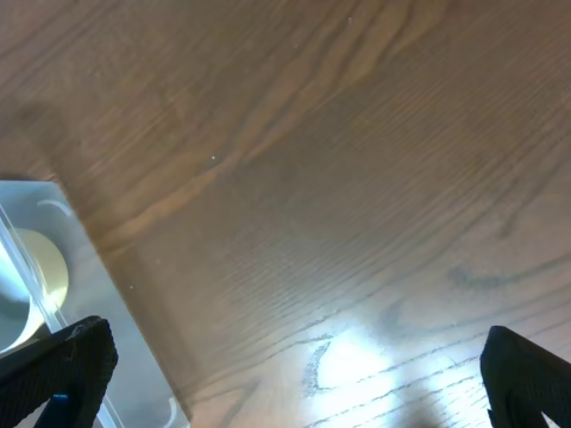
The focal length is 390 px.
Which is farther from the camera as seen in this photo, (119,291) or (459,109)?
(119,291)

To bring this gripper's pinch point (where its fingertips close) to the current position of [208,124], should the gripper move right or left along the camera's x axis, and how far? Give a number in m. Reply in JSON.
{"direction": "left", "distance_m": 0.072}

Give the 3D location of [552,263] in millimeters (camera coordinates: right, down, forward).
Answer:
(222, 41, 314)

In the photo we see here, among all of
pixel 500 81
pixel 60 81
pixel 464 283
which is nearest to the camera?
pixel 500 81

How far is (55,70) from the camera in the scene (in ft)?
1.243

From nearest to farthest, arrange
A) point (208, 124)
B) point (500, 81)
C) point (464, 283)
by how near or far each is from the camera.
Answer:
point (500, 81) < point (464, 283) < point (208, 124)

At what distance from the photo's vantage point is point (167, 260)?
38.3 cm

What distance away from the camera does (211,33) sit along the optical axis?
344mm

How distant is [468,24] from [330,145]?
0.145 m

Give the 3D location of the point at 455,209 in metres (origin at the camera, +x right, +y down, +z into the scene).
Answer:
(0.144, -0.004, 0.324)

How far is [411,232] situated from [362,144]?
3.44 inches

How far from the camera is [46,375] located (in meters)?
0.076

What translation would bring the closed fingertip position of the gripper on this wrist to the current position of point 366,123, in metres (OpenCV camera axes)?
(0.068, -0.112, 0.233)

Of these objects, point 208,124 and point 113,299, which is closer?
point 208,124

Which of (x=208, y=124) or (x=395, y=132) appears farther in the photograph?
(x=208, y=124)

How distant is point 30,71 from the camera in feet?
1.261

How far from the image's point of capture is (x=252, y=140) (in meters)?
0.350

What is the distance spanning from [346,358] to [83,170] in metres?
0.316

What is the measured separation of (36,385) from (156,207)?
0.316 m

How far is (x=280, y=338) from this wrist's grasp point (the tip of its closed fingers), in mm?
289

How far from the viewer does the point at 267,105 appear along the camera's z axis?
343 mm

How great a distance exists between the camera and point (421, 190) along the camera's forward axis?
0.327 meters

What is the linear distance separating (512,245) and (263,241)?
21.5 centimetres

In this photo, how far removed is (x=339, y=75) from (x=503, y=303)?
0.791 ft

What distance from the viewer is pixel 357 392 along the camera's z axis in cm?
36.3

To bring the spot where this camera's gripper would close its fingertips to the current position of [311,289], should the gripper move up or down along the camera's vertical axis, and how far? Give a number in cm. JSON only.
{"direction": "down", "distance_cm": 3.6}

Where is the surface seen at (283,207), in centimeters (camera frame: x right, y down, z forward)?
(-0.1, -0.6, 35.3)
